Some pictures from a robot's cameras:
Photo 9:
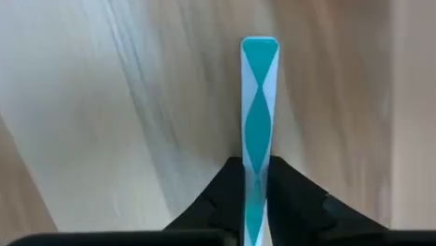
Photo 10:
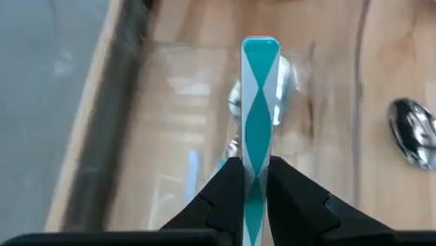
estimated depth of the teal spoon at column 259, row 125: 0.097 m.
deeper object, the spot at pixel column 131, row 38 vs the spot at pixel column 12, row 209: The spot at pixel column 12, row 209.
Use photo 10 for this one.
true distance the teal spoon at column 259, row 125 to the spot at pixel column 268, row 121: 0.003 m.
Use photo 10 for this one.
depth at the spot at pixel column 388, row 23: 0.234 m.
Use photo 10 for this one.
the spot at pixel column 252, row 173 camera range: 0.104 m.
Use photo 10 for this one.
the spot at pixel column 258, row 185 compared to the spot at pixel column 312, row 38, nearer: The spot at pixel column 258, row 185.
